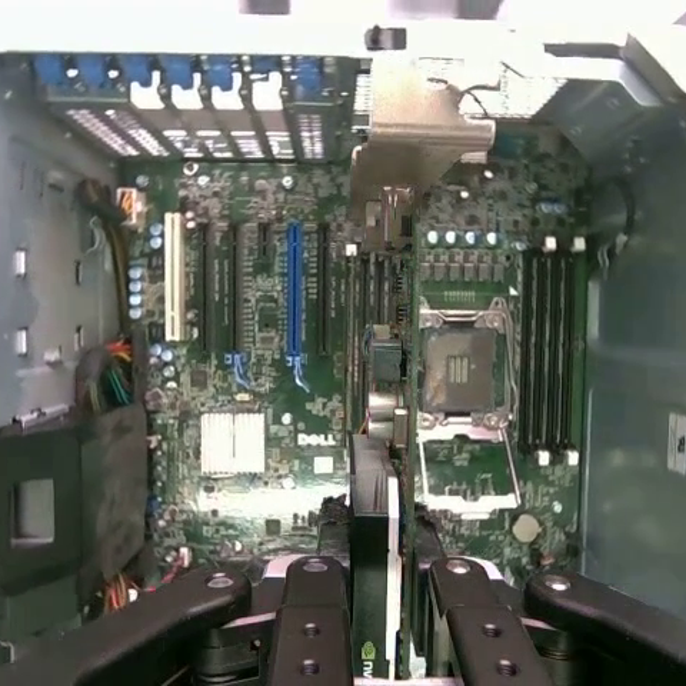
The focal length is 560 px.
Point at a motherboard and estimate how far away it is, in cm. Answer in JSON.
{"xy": [250, 443], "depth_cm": 39.0}
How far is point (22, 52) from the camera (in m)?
0.239
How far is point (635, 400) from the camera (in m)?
0.336
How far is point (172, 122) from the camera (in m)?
0.313
